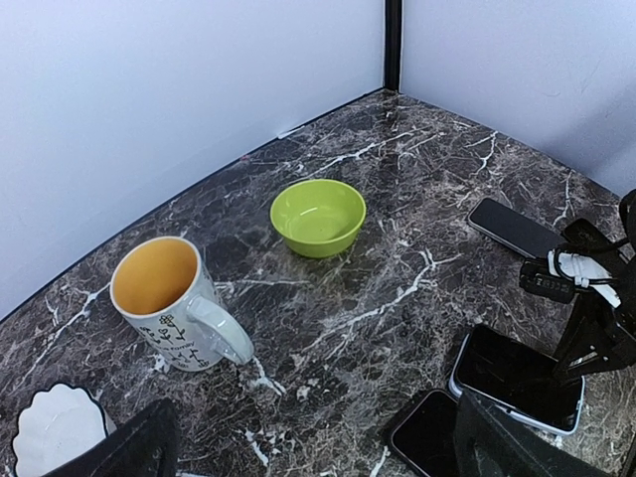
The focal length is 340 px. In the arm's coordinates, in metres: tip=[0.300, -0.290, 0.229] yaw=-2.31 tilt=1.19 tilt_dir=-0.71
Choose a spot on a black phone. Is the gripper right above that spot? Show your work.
Black phone: pixel (498, 367)
Going straight down, the gripper lands at: (334, 476)
Error right in the picture ≈ 0.166 m
Error up in the picture ≈ 0.082 m
Picture right, in the arm's axes = (cos(yaw), sin(yaw)) = (cos(-2.31), sin(-2.31)) = (-0.674, -0.739)
Picture up, in the arm's axes = (-sin(yaw), cos(yaw)) = (0.739, -0.674)
Move = error right × picture right + error up × picture up = 0.166 × (-0.674, -0.739) + 0.082 × (0.739, -0.674) = (-0.051, -0.178) m
Goal = tip + move = (0.300, -0.290) + (-0.051, -0.178) = (0.249, -0.468) m
Length of the move = √((-0.051)² + (-0.178)²) = 0.185 m
Lined up (within 0.02 m)? 0.185 ≥ 0.02, so no
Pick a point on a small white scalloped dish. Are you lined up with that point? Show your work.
Small white scalloped dish: pixel (63, 424)
Going straight down, the gripper lands at: (334, 476)
Error right in the picture ≈ -0.294 m
Error up in the picture ≈ 0.016 m
Picture right, in the arm's axes = (cos(yaw), sin(yaw)) = (cos(-2.31), sin(-2.31)) = (-0.674, -0.739)
Picture up, in the arm's axes = (-sin(yaw), cos(yaw)) = (0.739, -0.674)
Move = error right × picture right + error up × picture up = -0.294 × (-0.674, -0.739) + 0.016 × (0.739, -0.674) = (0.210, 0.206) m
Goal = tip + move = (0.300, -0.290) + (0.210, 0.206) = (0.510, -0.084) m
Length of the move = √(0.210² + 0.206²) = 0.294 m
Lined up (within 0.02 m)? 0.294 ≥ 0.02, so no
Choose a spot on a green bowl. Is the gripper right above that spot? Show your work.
Green bowl: pixel (316, 214)
Going straight down, the gripper lands at: (334, 476)
Error right in the picture ≈ -0.010 m
Error up in the picture ≈ 0.313 m
Picture right, in the arm's axes = (cos(yaw), sin(yaw)) = (cos(-2.31), sin(-2.31)) = (-0.674, -0.739)
Picture up, in the arm's axes = (-sin(yaw), cos(yaw)) = (0.739, -0.674)
Move = error right × picture right + error up × picture up = -0.010 × (-0.674, -0.739) + 0.313 × (0.739, -0.674) = (0.238, -0.204) m
Goal = tip + move = (0.300, -0.290) + (0.238, -0.204) = (0.538, -0.494) m
Length of the move = √(0.238² + (-0.204)²) = 0.313 m
Lined up (within 0.02 m)? 0.313 ≥ 0.02, so no
